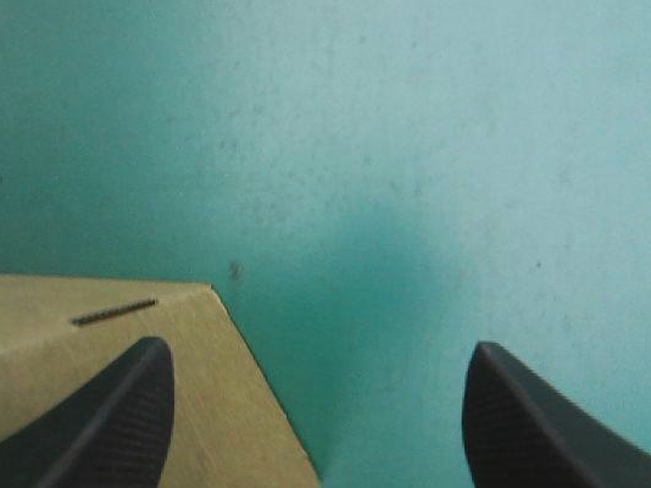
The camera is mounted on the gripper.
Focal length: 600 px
<question>Need depth of the spot at x=87, y=193 from the camera.</question>
<answer>approximately 27.9 centimetres</answer>
<question>How far off is the spot at x=406, y=292 from the spot at x=640, y=106?</question>
<answer>approximately 12.5 centimetres</answer>
<question>Would you say the spot at x=451, y=459 sits under 10 centimetres away from the camera? (yes/no)</question>
<answer>no</answer>
<question>How much distance separates the camera from the spot at x=61, y=132?</question>
<answer>approximately 27.8 centimetres</answer>
<question>What is the Euclidean distance between the spot at x=61, y=132 and the spot at x=87, y=193?</question>
<answer>approximately 3.1 centimetres</answer>
<question>If I'm looking through this camera, how far away is the spot at x=640, y=106?</question>
<answer>approximately 25.7 centimetres</answer>
<question>What's the distance to the spot at x=406, y=292 from the camera position?</question>
<answer>approximately 26.8 centimetres</answer>
